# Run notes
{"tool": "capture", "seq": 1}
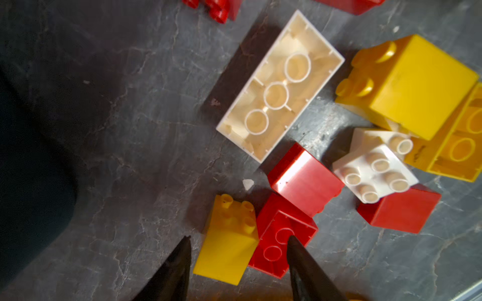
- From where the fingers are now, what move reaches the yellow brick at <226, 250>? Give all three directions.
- left: 0.7 cm / down: 1.3 cm / forward: 0.7 cm
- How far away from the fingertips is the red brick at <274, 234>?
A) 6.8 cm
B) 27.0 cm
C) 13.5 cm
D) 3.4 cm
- D
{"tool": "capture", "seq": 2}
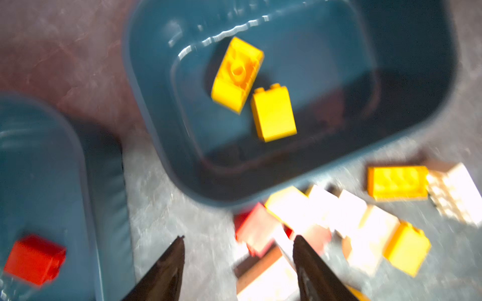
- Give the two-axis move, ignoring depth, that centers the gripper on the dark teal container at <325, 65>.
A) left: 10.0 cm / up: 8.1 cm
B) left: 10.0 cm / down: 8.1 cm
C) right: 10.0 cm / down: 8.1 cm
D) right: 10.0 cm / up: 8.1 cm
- D
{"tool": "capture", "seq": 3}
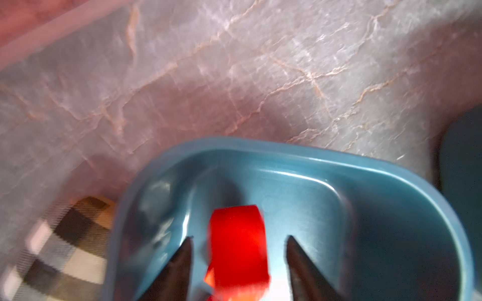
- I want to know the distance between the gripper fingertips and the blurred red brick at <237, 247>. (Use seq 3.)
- 0.8 cm
